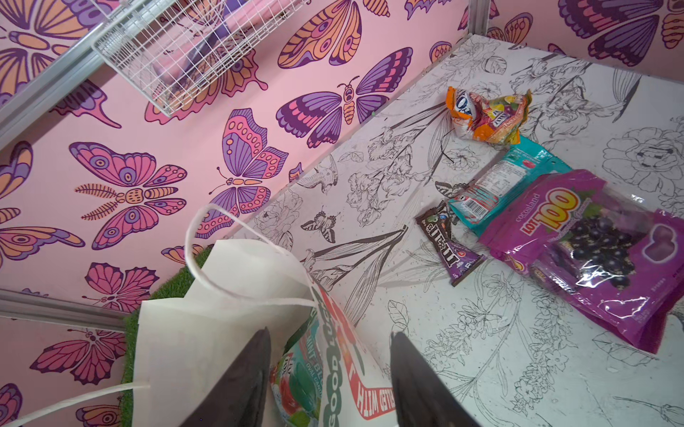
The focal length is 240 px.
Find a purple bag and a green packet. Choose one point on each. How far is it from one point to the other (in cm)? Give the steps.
Purple bag: at (578, 237), depth ≈ 26.9 cm
Green packet: at (528, 162), depth ≈ 37.8 cm
Offset across the image ≈ 10.5 cm
Depth offset = 37.8 - 26.9 = 10.9 cm
Total distance = sqrt(offset across the image^2 + depth offset^2) = sqrt(10.5^2 + 10.9^2) = 15.1 cm
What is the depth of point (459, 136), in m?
0.480
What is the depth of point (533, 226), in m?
0.290
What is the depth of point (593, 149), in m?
0.382
